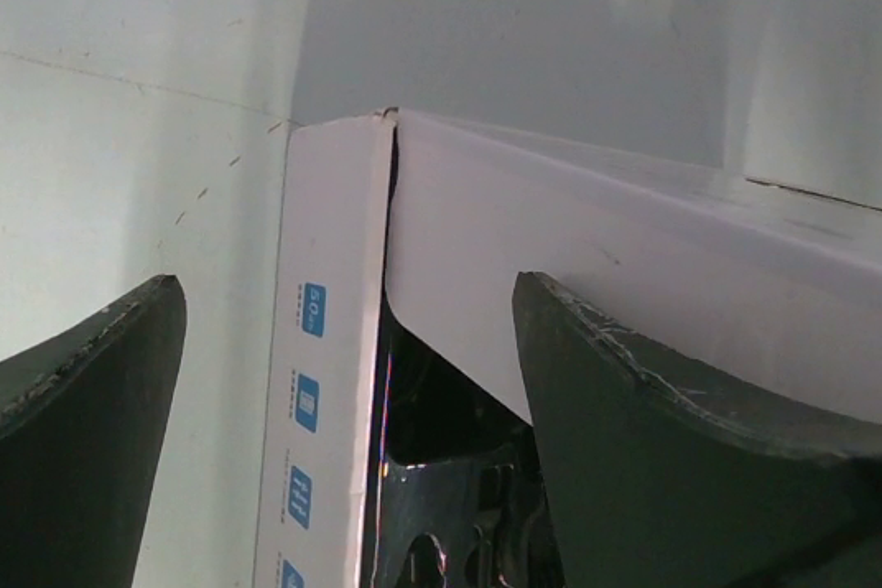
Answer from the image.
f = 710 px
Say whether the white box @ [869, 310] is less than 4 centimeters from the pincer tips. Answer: no
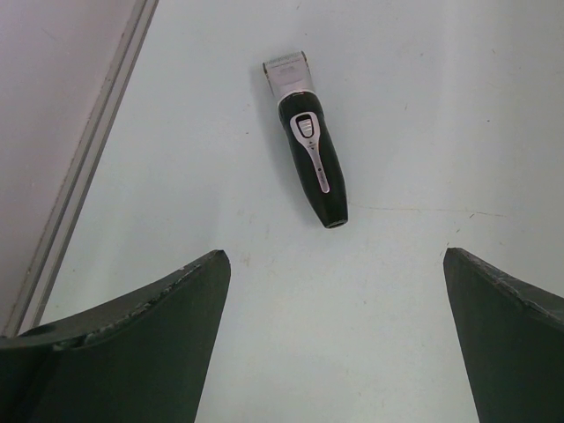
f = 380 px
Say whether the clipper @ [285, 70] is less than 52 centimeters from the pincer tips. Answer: yes
